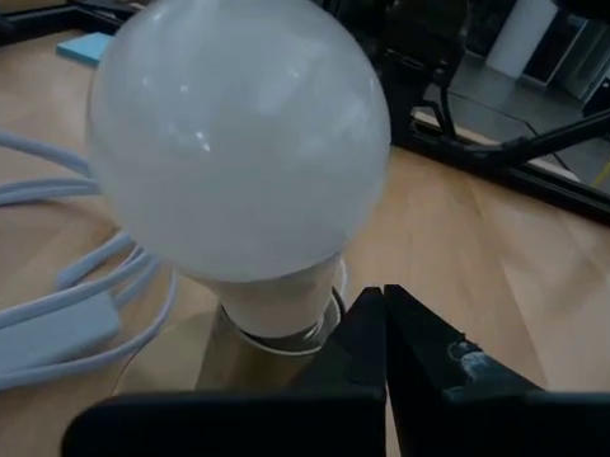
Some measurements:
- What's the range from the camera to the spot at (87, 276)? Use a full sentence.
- The spot at (87, 276) sits 21.1 centimeters from the camera.
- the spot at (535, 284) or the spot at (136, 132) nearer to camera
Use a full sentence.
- For the spot at (535, 284) versus the spot at (136, 132), closer to the camera is the spot at (136, 132).
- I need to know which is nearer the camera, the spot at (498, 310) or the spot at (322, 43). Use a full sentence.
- When the spot at (498, 310) and the spot at (322, 43) are compared by distance to the camera, the closer is the spot at (322, 43).
